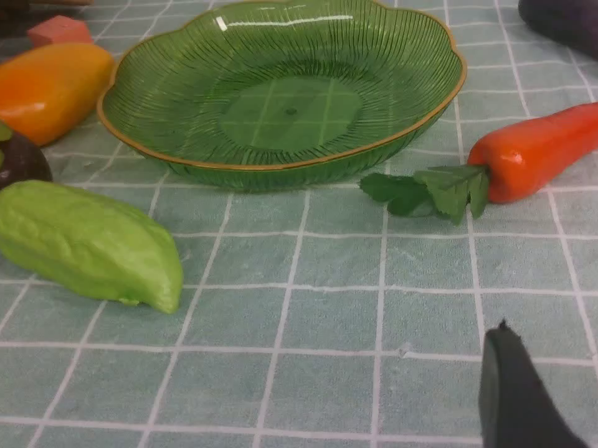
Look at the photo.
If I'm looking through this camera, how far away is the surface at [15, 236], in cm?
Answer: 30.2 centimetres
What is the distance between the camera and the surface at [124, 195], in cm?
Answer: 37.1 centimetres
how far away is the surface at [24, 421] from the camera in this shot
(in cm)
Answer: 25.8 centimetres
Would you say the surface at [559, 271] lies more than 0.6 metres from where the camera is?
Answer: no
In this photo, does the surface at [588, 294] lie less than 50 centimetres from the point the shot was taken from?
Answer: yes
